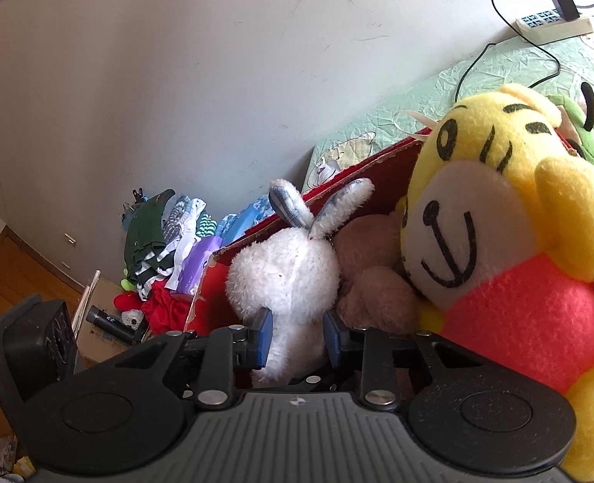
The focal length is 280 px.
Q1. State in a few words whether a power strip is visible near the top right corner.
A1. Yes, a power strip is visible

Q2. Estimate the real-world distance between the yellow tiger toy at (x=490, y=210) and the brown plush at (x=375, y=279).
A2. 8.4 centimetres

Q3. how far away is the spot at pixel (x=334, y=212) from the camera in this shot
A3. 16.8 centimetres

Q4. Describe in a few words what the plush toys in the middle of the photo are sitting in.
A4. An open red box

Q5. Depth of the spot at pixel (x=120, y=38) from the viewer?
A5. 46.1 centimetres

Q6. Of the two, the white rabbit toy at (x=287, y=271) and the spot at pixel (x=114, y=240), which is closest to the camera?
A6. the white rabbit toy at (x=287, y=271)

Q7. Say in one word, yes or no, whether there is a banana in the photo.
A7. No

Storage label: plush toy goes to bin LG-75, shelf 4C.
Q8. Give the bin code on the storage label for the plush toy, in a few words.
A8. Bin LG-75

